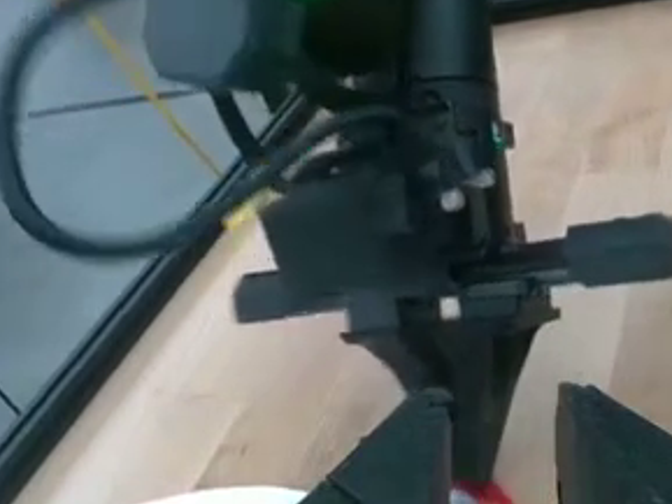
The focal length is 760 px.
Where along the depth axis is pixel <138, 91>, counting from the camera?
Around 3821 mm.
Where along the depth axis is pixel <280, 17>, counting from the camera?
Around 220 mm.
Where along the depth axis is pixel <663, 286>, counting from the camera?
Around 347 mm.
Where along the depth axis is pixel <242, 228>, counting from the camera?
Around 553 mm.
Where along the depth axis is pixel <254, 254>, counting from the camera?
Around 518 mm.
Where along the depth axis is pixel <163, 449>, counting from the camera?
Around 404 mm.
